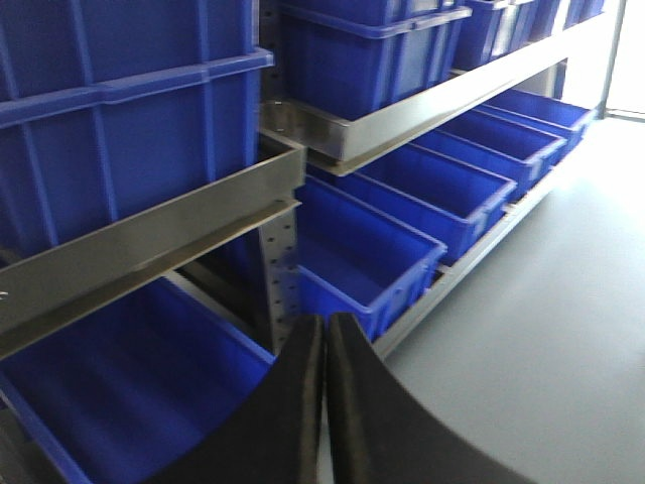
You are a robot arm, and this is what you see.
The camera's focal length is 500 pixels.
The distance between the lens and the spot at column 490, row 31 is 1190 millimetres.
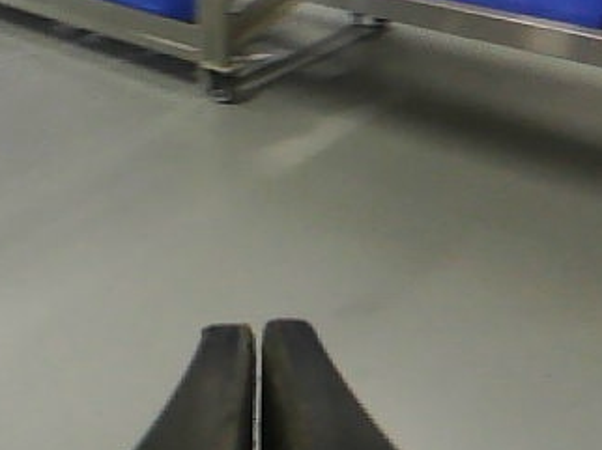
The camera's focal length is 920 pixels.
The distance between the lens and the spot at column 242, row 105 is 2474 millimetres.
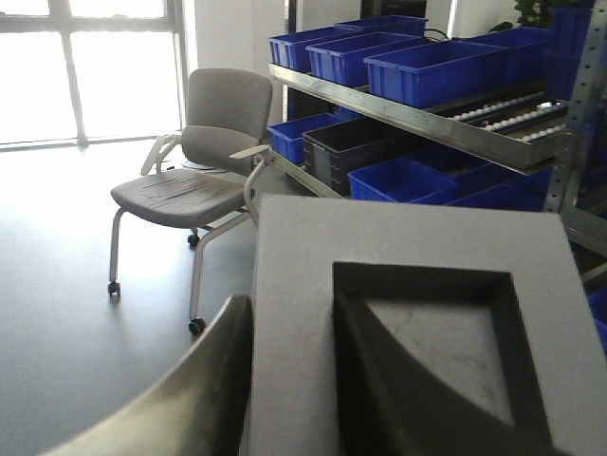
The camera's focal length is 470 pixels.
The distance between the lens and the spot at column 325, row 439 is 98 millimetres.
